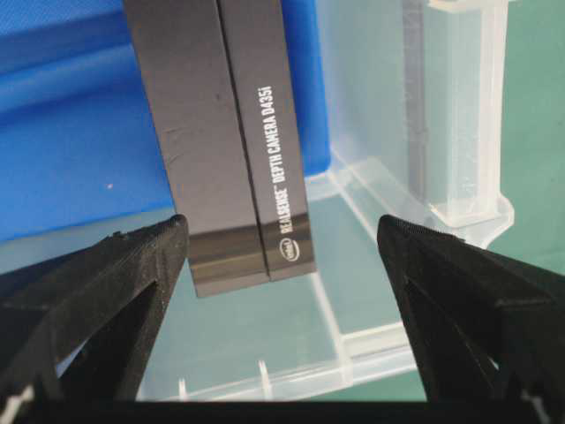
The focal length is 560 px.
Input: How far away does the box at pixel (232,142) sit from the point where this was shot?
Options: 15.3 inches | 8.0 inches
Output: 8.0 inches
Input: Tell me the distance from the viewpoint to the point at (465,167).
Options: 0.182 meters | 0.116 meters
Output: 0.182 meters
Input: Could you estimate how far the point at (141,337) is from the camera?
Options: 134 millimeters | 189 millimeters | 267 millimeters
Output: 134 millimeters
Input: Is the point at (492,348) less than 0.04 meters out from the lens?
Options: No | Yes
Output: No
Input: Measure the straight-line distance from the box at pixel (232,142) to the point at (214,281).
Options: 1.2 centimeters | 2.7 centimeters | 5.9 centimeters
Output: 5.9 centimeters
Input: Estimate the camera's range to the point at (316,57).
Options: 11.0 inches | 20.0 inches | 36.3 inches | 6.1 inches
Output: 11.0 inches
